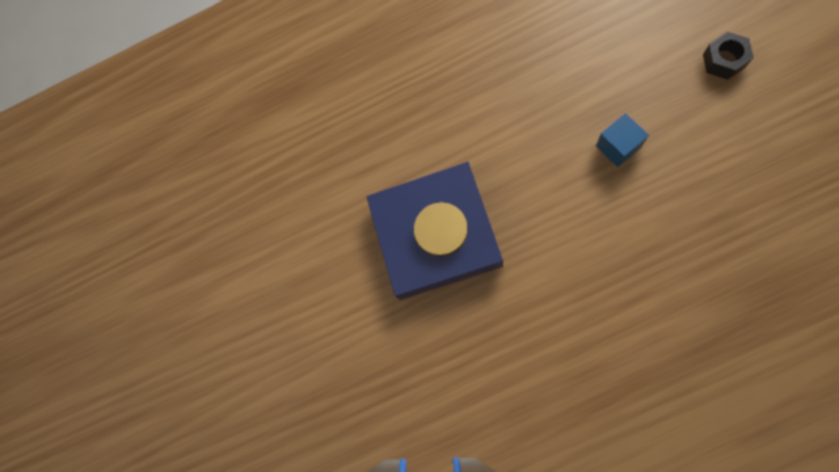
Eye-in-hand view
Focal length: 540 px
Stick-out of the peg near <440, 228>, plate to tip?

About 0.8 cm.

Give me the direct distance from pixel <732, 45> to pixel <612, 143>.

About 11.5 cm.

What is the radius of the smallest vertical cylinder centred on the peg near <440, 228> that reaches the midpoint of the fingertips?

About 10.9 cm.

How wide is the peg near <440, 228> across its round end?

About 3.5 cm.

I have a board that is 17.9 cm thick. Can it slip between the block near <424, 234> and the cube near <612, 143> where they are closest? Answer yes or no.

No.

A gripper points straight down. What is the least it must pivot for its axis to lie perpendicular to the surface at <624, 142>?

About 1 degree.

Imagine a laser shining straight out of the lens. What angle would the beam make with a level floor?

About 74 degrees.

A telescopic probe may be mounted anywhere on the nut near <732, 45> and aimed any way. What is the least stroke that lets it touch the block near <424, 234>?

About 17.9 cm.

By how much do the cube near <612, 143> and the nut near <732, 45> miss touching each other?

About 7.1 cm.

